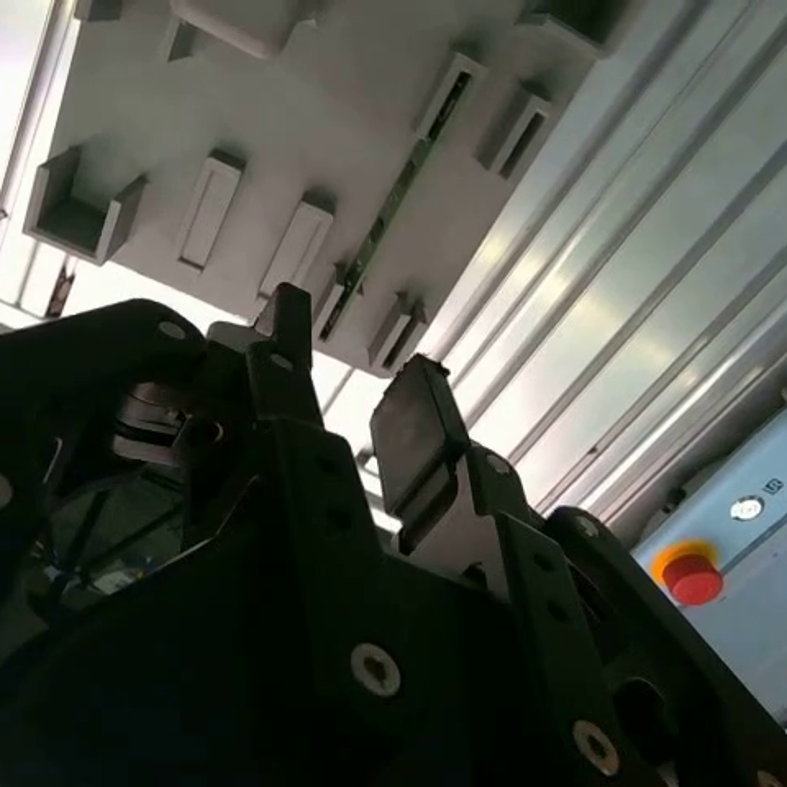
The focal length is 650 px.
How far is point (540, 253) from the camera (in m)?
0.33
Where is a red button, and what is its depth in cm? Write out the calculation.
Pixel: (692, 577)
Endpoints: (675, 559), (710, 601)
Size in pixels = sqrt((710 - 675)^2 + (601 - 559)^2) = 55 px
Actual size ≈ 3.0 cm
Distance = focal length * actual size / size in pixels = 650 * 3.0 / 55 = 35.5 cm
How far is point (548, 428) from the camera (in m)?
0.38
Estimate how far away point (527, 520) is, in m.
0.11
